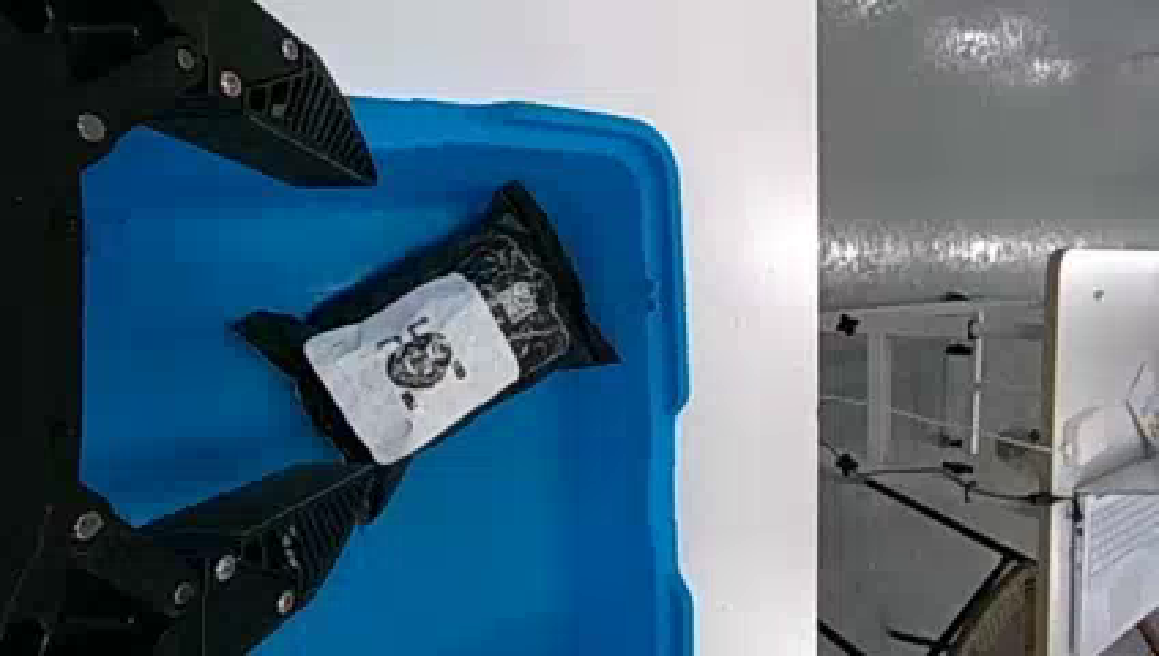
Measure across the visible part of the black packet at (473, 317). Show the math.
True span ~ 11.8 cm
Edge pixels: (305, 402), (571, 268)
Apparent span = sqrt((571 - 305)**2 + (402 - 268)**2) = 298 px
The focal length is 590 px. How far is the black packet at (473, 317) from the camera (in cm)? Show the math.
Depth = focal length * true span / apparent span = 590 * 11.8 / 298 = 23.4 cm
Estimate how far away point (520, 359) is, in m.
0.239
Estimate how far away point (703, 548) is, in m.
0.368
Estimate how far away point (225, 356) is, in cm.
22.6
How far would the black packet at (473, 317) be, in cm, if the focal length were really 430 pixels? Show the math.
Depth = focal length * true span / apparent span = 430 * 11.8 / 298 = 17.0 cm
